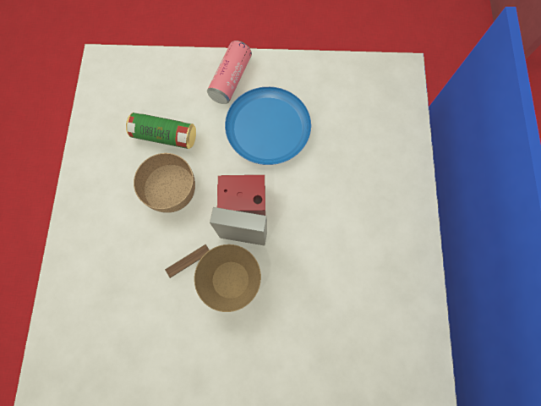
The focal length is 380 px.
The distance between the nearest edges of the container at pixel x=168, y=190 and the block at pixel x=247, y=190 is 4.9 centimetres.
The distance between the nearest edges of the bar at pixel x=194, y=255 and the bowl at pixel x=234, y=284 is 2.9 centimetres.
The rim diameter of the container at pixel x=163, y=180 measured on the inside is 11.2 centimetres.
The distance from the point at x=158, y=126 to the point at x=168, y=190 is 13.1 centimetres.
